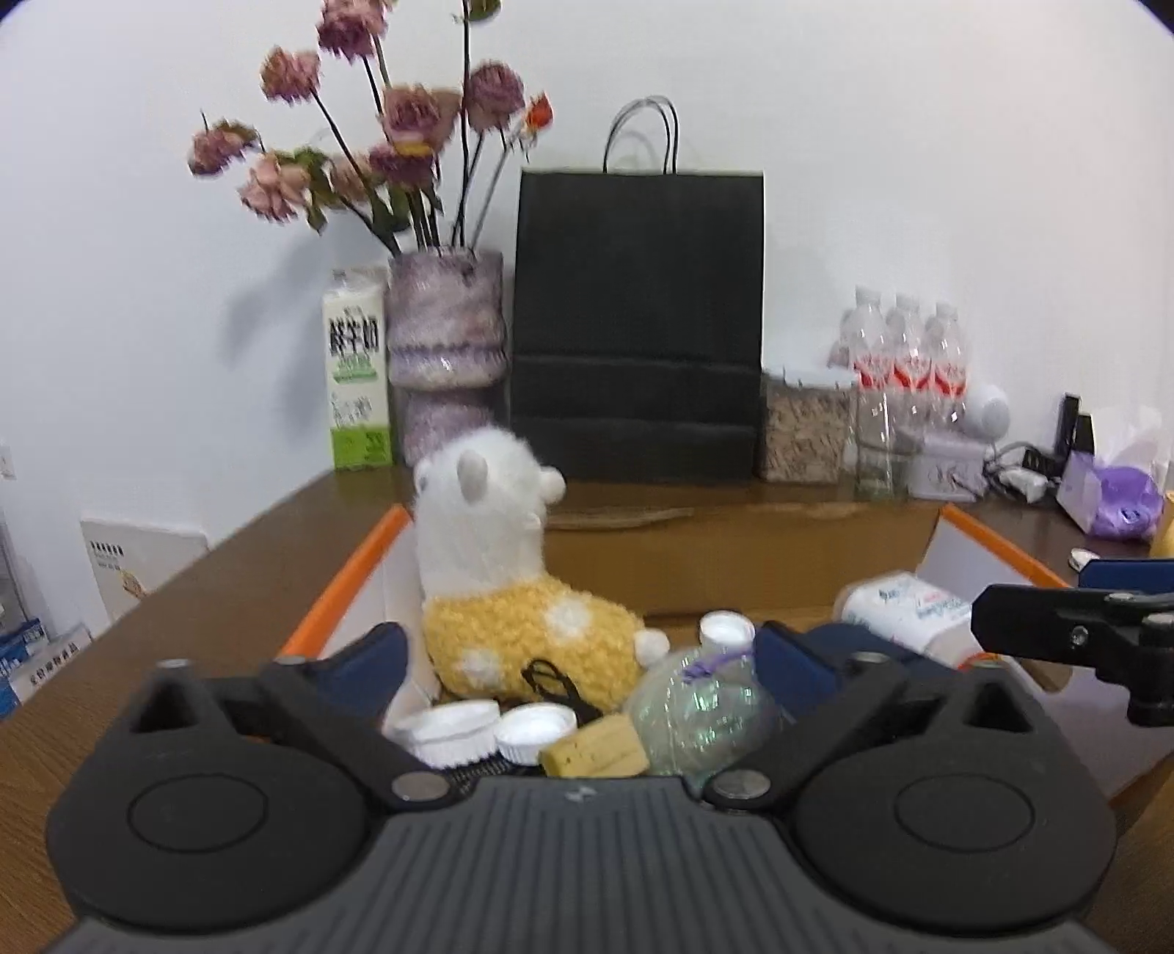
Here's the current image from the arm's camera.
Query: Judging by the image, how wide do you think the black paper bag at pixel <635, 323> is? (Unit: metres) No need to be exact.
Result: about 0.25 metres
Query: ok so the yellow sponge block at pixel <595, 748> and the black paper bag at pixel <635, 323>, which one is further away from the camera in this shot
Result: the black paper bag
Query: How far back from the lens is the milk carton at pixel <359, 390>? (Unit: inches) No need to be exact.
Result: about 23 inches
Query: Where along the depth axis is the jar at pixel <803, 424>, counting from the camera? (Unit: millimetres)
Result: about 546 millimetres
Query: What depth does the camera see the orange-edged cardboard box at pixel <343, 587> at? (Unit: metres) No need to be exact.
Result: about 0.20 metres
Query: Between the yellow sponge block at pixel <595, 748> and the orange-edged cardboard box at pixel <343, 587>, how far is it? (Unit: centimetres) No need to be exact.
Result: about 11 centimetres
